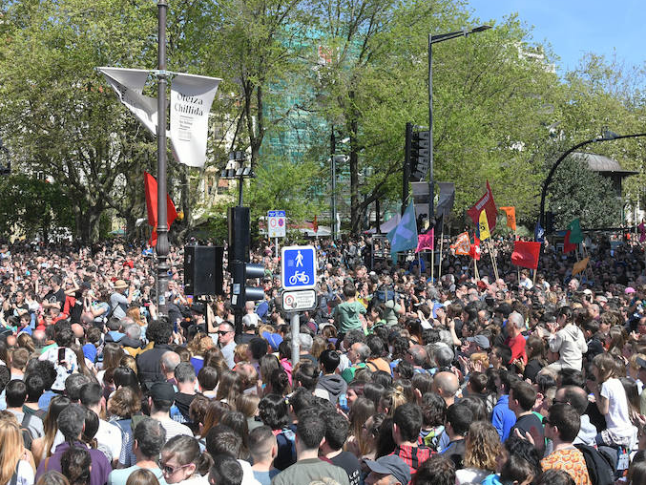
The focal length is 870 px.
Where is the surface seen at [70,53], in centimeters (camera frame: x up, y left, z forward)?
(792, 1064, 3582)

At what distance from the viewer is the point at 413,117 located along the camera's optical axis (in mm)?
37682

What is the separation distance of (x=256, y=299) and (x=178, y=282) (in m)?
12.8

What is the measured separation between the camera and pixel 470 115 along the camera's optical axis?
3996 cm

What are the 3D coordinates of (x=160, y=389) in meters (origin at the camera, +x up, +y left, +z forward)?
(-1.05, 1.17, 6.35)

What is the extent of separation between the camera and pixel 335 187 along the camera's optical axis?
42.6 metres

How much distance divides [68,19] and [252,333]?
2730 cm

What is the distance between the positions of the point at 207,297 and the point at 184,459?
10529 millimetres

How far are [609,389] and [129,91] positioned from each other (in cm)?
721

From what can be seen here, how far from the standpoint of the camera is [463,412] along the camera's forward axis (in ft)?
19.4

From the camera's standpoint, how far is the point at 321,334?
472 inches

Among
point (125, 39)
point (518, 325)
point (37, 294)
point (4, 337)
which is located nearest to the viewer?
point (4, 337)

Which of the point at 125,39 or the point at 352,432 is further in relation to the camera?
the point at 125,39

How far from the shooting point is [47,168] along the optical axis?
41994 mm

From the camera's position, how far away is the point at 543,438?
6.55m

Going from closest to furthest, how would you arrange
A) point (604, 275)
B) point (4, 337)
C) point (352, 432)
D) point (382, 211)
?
1. point (352, 432)
2. point (4, 337)
3. point (604, 275)
4. point (382, 211)

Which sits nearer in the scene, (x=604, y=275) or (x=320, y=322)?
(x=320, y=322)

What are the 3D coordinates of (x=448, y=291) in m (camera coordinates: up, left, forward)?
(-1.09, -2.86, 20.16)

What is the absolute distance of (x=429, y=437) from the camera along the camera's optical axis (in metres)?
6.23

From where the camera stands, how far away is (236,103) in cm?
4056

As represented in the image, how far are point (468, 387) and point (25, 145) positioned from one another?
35.1m

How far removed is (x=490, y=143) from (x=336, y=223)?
8371mm

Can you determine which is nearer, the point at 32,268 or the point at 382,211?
the point at 32,268
